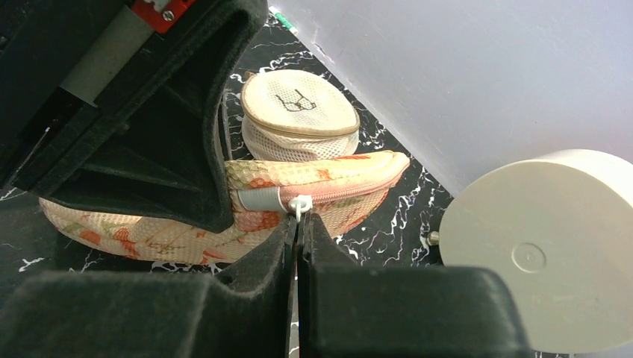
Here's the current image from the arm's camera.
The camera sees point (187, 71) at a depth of 9 centimeters.
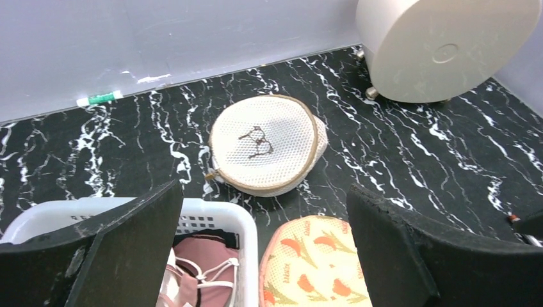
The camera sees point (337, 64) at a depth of 63 centimeters.
